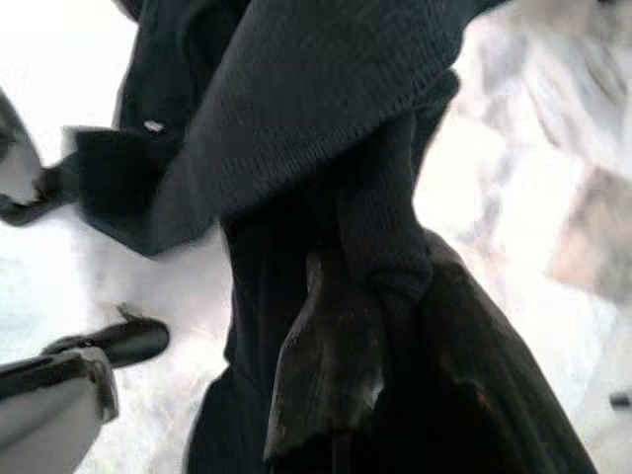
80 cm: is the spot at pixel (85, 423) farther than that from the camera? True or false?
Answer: false
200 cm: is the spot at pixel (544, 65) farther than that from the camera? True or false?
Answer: false
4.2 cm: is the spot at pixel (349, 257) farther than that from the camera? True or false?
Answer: true
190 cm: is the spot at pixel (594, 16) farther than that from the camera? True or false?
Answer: false
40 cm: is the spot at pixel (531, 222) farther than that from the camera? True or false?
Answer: true
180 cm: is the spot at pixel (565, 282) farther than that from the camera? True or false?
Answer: false
